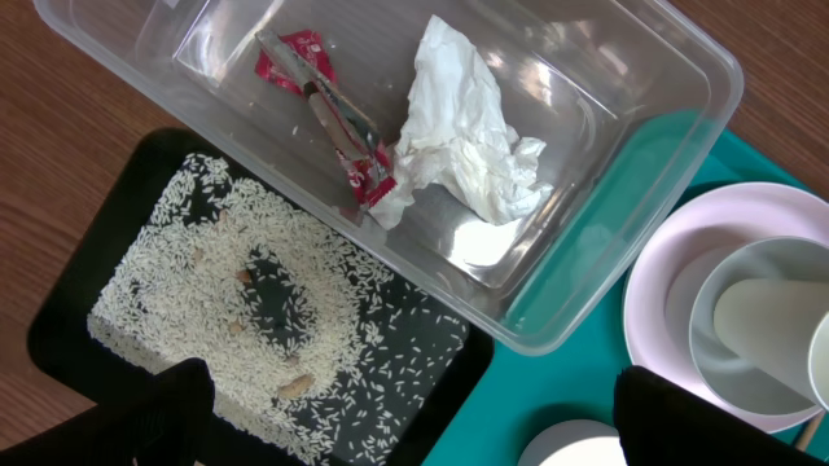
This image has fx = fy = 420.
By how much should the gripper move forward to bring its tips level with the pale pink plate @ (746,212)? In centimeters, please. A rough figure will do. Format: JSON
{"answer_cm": 22}
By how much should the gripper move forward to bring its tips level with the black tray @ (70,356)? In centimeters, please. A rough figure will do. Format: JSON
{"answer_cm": 17}
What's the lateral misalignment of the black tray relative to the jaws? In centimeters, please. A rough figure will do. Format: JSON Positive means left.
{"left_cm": 26}
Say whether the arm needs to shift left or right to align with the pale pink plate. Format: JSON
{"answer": "right"}
